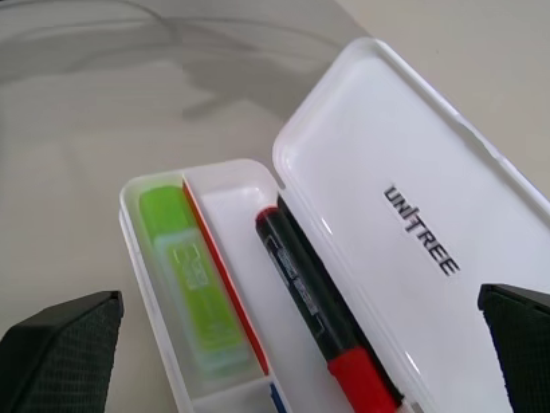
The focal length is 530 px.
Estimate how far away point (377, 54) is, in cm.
26.0
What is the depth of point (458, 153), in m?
0.218
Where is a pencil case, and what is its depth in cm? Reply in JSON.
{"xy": [377, 385], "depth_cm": 21.6}
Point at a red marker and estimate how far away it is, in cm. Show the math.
Pixel: (325, 322)
Edge pixels: (309, 327), (338, 309)
Size in the image = sqrt((338 - 309)^2 + (327 - 309)^2) = 34 px
Physical size: about 1.5 cm
Distance = focal length * physical size / size in the image = 530 * 1.5 / 34 = 23.4 cm
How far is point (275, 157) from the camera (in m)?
0.300
